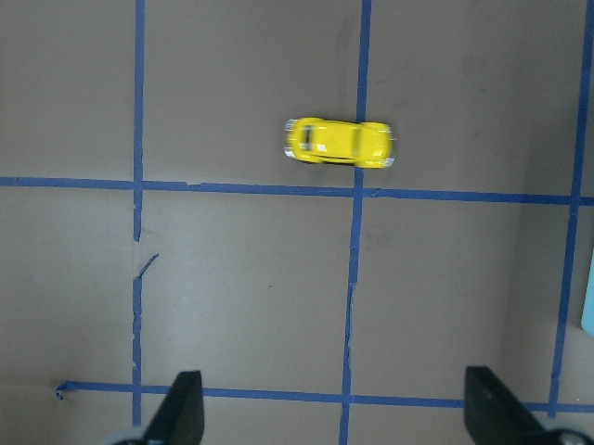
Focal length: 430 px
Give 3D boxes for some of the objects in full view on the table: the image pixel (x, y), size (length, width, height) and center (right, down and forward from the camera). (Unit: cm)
1. yellow toy car: [312, 140], [11.5, 4.7, 2.1], [4.5, -8.6, 46.1] cm

